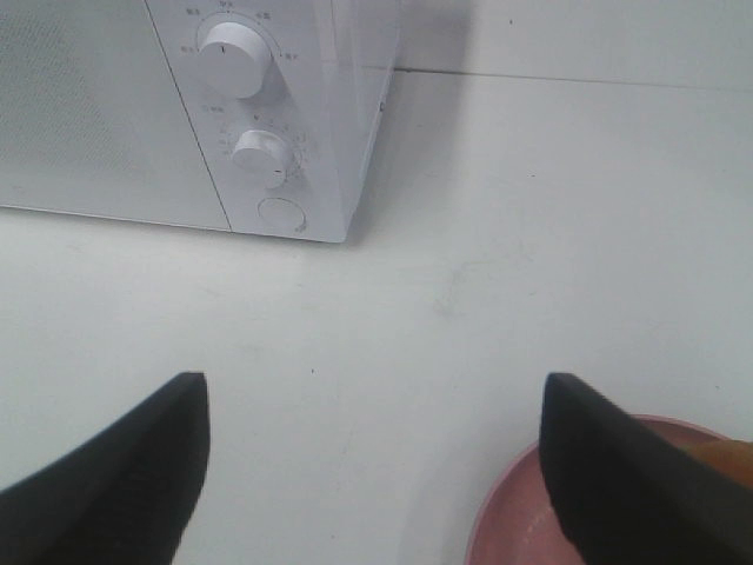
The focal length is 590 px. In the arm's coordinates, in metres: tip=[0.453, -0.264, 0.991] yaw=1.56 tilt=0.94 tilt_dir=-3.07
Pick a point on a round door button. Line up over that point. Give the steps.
Round door button: at (233, 53)
Going straight down, the gripper lands at: (412, 560)
Gap right in the picture ≈ -0.080 m
Gap up in the picture ≈ 0.217 m
Picture right, in the arm's axes = (cos(yaw), sin(yaw)) = (cos(1.56), sin(1.56)) = (0.011, 1.000)
Picture up, in the arm's axes = (-sin(yaw), cos(yaw)) = (-1.000, 0.011)
Move = gap right × picture right + gap up × picture up = -0.080 × (0.011, 1.000) + 0.217 × (-1.000, 0.011) = (-0.218, -0.078) m
Goal = tip + move = (0.453, -0.264) + (-0.218, -0.078) = (0.235, -0.342) m
Distance to move = √((-0.218)² + (-0.078)²) = 0.232 m
Lined up before the move (within 0.02 m)? 0.232 ≥ 0.02, so no
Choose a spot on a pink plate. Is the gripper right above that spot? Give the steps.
Pink plate: at (515, 530)
Going straight down, the gripper lands at: (412, 560)
Gap right in the picture ≈ 0.058 m
Gap up in the picture ≈ 0.014 m
Picture right, in the arm's axes = (cos(yaw), sin(yaw)) = (cos(1.56), sin(1.56)) = (0.011, 1.000)
Picture up, in the arm's axes = (-sin(yaw), cos(yaw)) = (-1.000, 0.011)
Move = gap right × picture right + gap up × picture up = 0.058 × (0.011, 1.000) + 0.014 × (-1.000, 0.011) = (-0.013, 0.058) m
Goal = tip + move = (0.453, -0.264) + (-0.013, 0.058) = (0.440, -0.206) m
Distance to move = √((-0.013)² + 0.058²) = 0.059 m
Lined up (within 0.02 m)? 0.059 ≥ 0.02, so no
